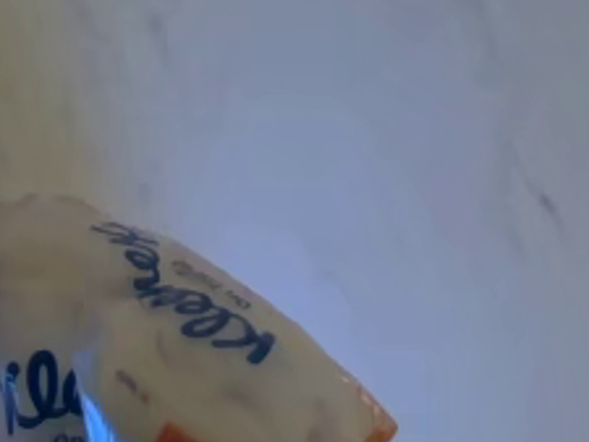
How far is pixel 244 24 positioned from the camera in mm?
170

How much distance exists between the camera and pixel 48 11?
17.9cm

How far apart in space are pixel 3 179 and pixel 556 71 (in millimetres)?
118

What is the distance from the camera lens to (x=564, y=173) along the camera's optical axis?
0.539ft

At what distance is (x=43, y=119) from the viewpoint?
0.609 ft

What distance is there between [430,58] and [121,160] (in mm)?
67

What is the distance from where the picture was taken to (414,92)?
0.547 feet

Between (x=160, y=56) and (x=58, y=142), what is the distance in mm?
32

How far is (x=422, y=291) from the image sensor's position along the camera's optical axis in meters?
0.176

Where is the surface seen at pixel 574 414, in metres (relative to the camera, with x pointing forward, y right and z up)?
(0.176, 0.054, -0.039)

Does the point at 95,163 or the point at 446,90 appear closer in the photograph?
the point at 446,90

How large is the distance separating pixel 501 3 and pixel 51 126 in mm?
95

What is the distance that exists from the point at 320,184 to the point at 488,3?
0.148 ft

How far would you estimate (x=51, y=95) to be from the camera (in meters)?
0.184

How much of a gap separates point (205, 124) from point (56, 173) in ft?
0.125

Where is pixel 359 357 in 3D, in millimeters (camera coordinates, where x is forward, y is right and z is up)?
(183, 13, -29)

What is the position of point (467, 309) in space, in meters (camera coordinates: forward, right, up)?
(0.175, 0.033, -0.018)

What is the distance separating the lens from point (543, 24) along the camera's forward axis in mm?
159

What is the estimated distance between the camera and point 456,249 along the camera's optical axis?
17.3 cm
